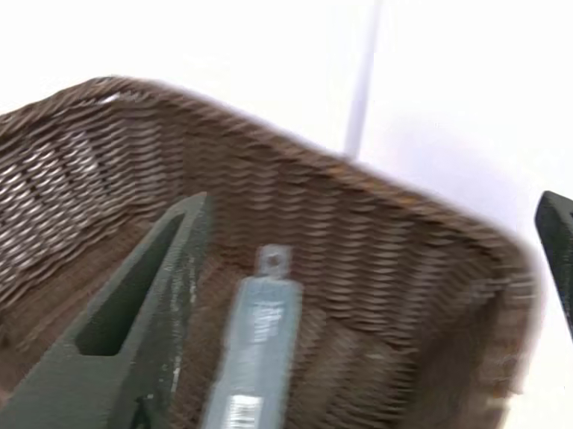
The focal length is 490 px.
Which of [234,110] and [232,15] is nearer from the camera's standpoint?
[232,15]

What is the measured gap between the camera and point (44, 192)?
317 millimetres

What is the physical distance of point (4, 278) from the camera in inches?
11.88

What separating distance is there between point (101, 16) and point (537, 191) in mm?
307

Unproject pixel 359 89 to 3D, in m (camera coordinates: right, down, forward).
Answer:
(0.039, -0.066, 0.253)

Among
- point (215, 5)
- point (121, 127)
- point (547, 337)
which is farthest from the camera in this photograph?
point (121, 127)

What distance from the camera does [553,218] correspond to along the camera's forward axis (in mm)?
108

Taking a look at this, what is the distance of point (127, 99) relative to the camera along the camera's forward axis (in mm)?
330

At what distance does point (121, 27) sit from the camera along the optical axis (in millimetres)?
344

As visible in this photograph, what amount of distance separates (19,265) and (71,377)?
270 mm

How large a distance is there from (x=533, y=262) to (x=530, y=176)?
1.61 inches

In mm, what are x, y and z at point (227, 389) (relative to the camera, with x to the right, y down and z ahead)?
(-30, 89, 245)

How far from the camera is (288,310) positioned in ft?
0.931

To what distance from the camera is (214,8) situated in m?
0.288

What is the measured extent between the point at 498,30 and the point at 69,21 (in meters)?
0.310

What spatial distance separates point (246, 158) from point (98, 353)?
223 mm

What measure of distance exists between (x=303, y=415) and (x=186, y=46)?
234mm

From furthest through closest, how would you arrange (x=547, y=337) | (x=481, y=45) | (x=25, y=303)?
(x=25, y=303), (x=547, y=337), (x=481, y=45)

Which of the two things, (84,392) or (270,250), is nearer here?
(84,392)

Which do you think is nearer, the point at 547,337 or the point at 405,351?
the point at 547,337

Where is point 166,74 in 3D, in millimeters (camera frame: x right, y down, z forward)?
(-81, -96, 341)

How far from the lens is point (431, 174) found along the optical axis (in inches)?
9.95

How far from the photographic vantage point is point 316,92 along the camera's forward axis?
10.68 inches
